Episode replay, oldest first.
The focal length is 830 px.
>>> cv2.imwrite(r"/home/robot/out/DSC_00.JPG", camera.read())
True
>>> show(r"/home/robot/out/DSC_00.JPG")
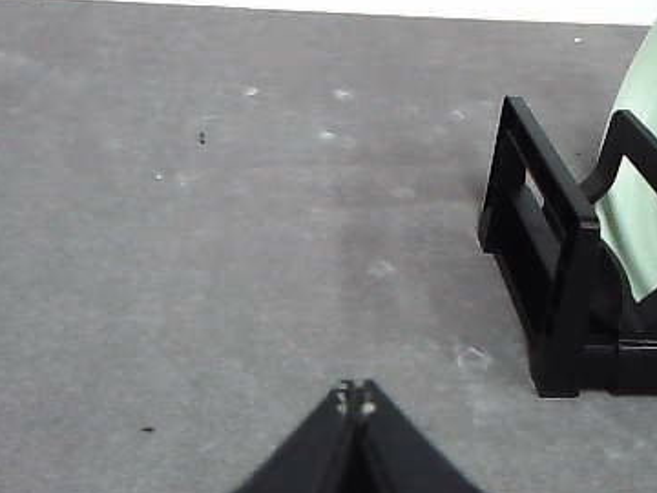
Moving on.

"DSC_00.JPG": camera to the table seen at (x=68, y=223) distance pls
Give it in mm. 411
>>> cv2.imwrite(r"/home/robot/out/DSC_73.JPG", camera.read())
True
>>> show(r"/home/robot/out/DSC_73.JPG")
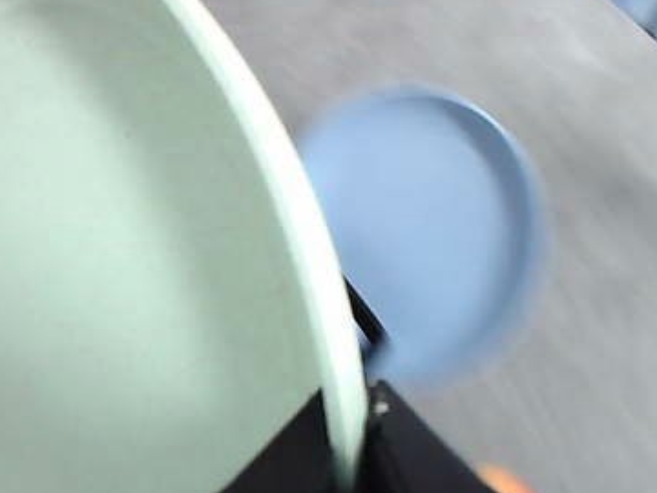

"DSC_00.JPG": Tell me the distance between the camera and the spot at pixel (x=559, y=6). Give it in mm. 765
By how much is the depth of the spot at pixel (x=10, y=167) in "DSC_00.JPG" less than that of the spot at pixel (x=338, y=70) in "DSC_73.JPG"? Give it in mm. 314
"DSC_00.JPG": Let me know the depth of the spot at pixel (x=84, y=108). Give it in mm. 531
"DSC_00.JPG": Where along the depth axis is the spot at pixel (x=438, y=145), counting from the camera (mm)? 517
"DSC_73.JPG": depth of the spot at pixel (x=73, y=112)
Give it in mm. 179
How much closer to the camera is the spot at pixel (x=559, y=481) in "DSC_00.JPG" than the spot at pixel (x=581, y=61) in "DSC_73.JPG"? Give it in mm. 592
